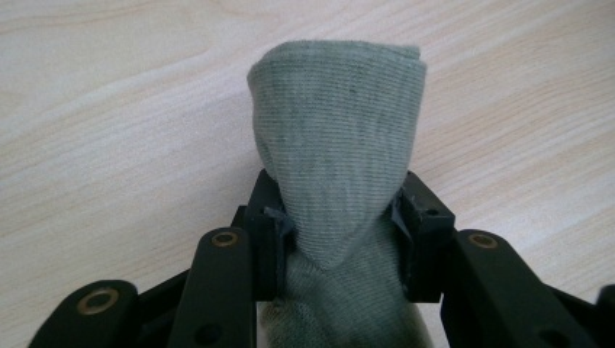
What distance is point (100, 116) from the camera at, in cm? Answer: 12.2 cm
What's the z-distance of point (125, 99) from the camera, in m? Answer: 0.124 m
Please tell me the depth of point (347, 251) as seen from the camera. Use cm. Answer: 8.3 cm
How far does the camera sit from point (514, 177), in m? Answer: 0.129 m
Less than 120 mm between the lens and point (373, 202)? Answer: Yes
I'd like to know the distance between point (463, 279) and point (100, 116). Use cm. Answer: 13.4 cm
